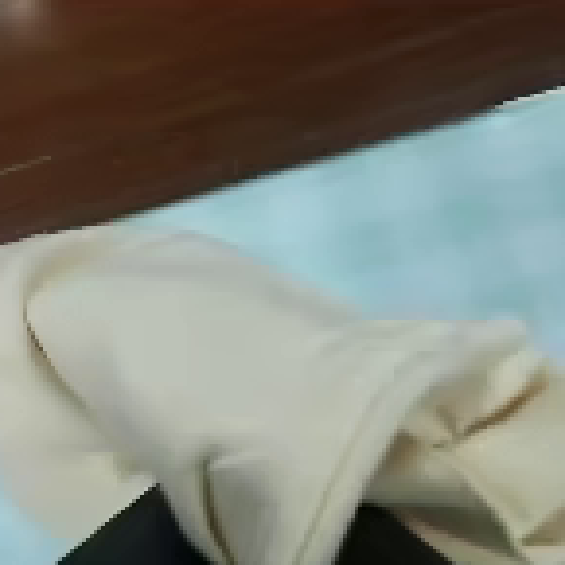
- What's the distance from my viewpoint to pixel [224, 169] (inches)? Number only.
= 28
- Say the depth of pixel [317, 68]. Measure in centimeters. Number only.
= 72
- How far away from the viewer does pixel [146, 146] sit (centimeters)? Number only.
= 71
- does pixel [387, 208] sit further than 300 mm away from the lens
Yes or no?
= yes
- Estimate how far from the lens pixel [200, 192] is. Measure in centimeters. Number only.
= 69
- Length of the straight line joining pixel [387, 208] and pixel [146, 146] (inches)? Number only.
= 7
